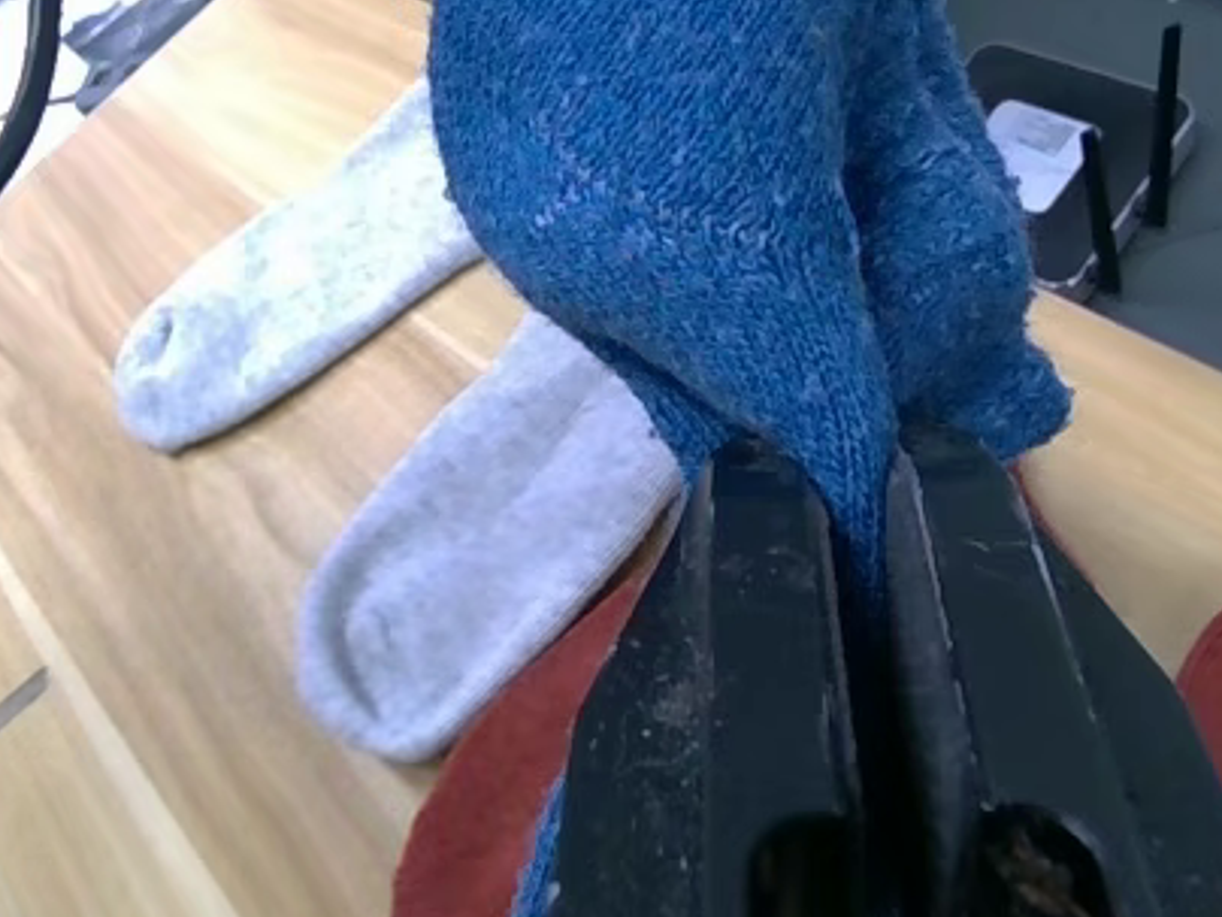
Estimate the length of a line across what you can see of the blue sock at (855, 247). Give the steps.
True span ≈ 4.4 cm
Endpoints: (585, 341), (1008, 194)
Apparent span = √((1008 − 585)² + (341 − 194)²) = 448 px
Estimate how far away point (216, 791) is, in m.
0.301
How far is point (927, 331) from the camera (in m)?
0.110
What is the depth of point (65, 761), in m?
0.324
